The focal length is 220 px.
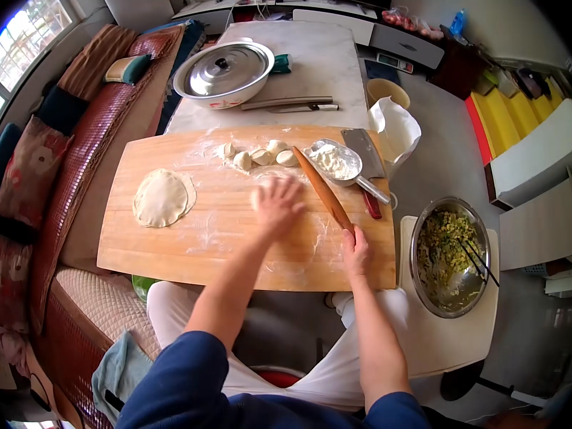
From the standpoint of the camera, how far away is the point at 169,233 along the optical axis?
0.563 metres

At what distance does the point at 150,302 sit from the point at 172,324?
0.085 m

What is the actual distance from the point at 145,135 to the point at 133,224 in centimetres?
68.5

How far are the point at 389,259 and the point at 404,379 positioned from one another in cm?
32.7

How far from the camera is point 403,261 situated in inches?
22.10

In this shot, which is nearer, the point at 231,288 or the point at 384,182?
the point at 231,288

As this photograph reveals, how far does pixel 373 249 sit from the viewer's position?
1.730 ft

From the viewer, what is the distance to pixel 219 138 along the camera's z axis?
660 mm

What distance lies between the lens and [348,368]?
1.319 ft

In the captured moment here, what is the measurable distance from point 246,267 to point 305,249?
18.8 centimetres

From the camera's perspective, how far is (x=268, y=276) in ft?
1.749

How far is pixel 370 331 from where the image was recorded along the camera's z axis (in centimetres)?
36.6

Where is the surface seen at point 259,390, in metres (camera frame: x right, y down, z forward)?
(-0.057, 0.397, 0.378)

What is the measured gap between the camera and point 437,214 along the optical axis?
1.759ft

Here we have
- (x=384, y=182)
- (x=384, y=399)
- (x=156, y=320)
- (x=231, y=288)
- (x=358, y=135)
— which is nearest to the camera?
(x=384, y=399)

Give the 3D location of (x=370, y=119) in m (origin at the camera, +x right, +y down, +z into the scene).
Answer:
(0.308, -0.350, 0.708)

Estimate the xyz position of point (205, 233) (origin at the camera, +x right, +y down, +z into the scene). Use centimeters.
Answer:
(-21.6, 5.0, 56.0)

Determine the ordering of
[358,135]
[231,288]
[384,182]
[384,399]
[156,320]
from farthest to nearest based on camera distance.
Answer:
[358,135]
[384,182]
[156,320]
[231,288]
[384,399]

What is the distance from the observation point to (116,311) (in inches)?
22.17

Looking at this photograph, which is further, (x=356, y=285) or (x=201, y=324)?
(x=356, y=285)

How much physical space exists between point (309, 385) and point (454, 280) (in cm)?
54.0

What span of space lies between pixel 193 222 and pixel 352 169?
467 millimetres

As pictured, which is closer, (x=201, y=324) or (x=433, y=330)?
(x=201, y=324)
